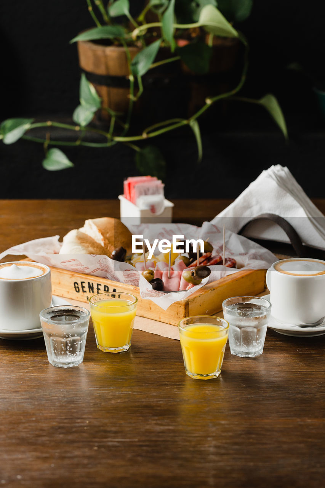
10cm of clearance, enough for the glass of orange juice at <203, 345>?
yes

